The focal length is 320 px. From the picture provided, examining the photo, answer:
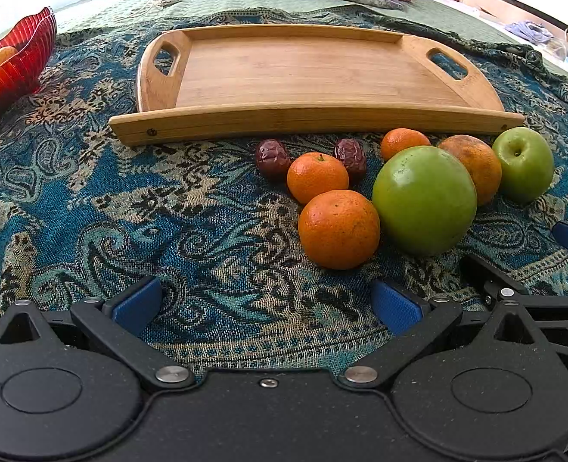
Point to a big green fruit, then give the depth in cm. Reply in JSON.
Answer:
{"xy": [425, 201], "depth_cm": 14.1}

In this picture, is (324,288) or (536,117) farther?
(536,117)

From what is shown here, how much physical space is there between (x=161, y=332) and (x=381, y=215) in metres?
0.12

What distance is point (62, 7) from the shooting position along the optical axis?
1084mm

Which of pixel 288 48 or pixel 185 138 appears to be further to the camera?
pixel 288 48

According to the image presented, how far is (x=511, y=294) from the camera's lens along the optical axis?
0.10m

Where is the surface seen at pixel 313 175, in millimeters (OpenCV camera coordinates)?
(16, -30, 171)

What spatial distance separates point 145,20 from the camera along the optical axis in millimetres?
513

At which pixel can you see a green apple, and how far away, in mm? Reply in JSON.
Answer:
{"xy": [524, 164], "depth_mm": 175}

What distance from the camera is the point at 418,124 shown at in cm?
23.6

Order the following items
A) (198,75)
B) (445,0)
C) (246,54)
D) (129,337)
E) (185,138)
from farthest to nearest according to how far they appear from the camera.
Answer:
(445,0) → (246,54) → (198,75) → (185,138) → (129,337)

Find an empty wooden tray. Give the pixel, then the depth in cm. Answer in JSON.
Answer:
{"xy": [313, 74], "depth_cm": 29.4}

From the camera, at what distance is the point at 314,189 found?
0.17m

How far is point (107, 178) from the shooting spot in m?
0.19

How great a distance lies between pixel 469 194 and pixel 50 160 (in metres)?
0.29

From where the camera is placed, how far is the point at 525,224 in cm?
18.3

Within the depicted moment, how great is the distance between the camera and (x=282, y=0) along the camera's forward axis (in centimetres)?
67.1

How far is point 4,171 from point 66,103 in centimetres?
10.9

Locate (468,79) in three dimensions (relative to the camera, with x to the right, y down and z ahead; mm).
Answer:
(212, -164, 289)

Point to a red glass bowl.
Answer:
[18, 70]

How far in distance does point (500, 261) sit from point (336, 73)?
240 millimetres
